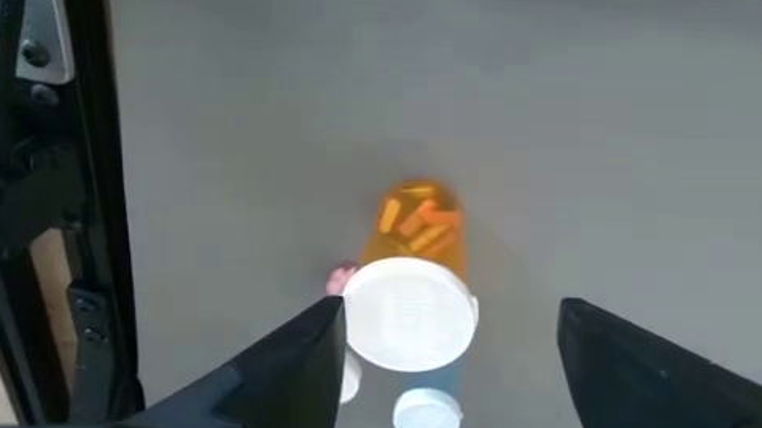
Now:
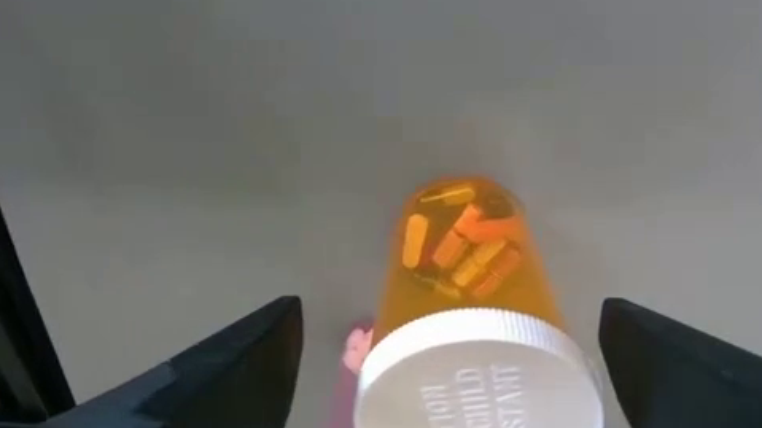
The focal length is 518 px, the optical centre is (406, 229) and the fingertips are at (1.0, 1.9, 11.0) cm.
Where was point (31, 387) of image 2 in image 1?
[108, 267]
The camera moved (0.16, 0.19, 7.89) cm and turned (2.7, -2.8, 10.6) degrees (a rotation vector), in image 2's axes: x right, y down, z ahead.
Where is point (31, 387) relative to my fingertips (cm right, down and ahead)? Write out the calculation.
In image 1: (108, 267)
Lens distortion: small
Corrected for the turn = (108, 267) rotated by (-2.7, 2.8, -10.6) degrees = (153, 341)
Disparity in x = 153 - 31 = 122 px
Pixels from centre = 153 - 406 = -253 px
Depth = (focal length * move right - pixels from centre * move ahead) / disparity = (518 * 0.16 - (-253) * 7.89) / 122 = (82.88 - (-1996.17)) / 122 = 2079.05 / 122 = 17.0 cm
Right of the camera: about -12.5 cm
Down from the camera: about 5.3 cm
Offset = (right, down, depth) - fingertips = (-12.5, 5.3, 17.0) - (1.0, 1.9, 11.0) = (-13.5, 3.4, 6.0) cm
Between the fingers? no
